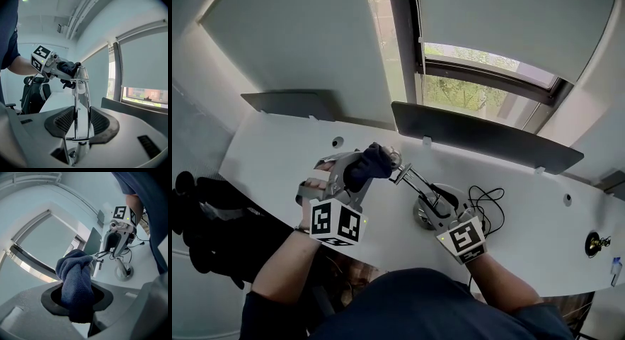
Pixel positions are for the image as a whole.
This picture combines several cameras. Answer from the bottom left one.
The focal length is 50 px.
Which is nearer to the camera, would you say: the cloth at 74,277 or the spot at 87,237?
cloth at 74,277

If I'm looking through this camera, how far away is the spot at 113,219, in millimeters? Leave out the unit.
151

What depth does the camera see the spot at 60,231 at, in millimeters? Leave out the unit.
651

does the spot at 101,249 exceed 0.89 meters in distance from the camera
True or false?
False

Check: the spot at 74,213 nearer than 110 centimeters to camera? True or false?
True

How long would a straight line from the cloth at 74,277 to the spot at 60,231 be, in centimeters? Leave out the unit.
78.4

